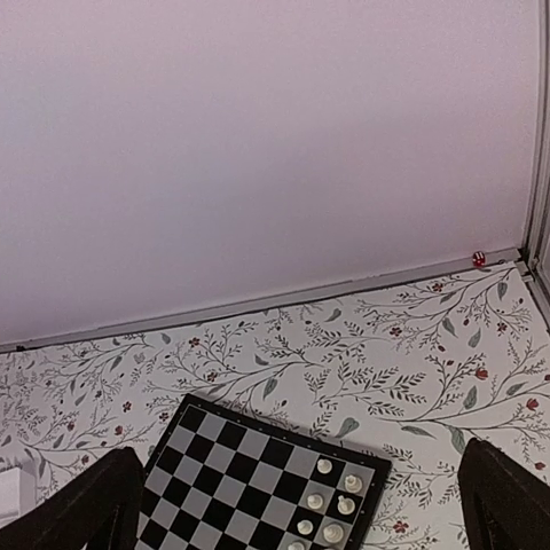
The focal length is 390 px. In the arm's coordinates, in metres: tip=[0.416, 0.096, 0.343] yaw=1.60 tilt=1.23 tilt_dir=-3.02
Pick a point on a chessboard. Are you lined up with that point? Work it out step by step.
Chessboard: pixel (237, 481)
Going straight down, the gripper lands at: (385, 546)
Gap right in the image ≈ -0.157 m
Gap up in the image ≈ 0.083 m
Image right, in the arm's axes = (cos(yaw), sin(yaw)) = (cos(1.60), sin(1.60)) = (-0.029, 1.000)
Image up, in the arm's axes = (-sin(yaw), cos(yaw)) = (-1.000, -0.029)
Move = gap right × image right + gap up × image up = -0.157 × (-0.029, 1.000) + 0.083 × (-1.000, -0.029) = (-0.078, -0.159) m
Goal = tip + move = (0.416, 0.096) + (-0.078, -0.159) = (0.338, -0.063) m
Distance to move = √((-0.078)² + (-0.159)²) = 0.177 m
Lined up (within 0.02 m)? 0.177 ≥ 0.02, so no
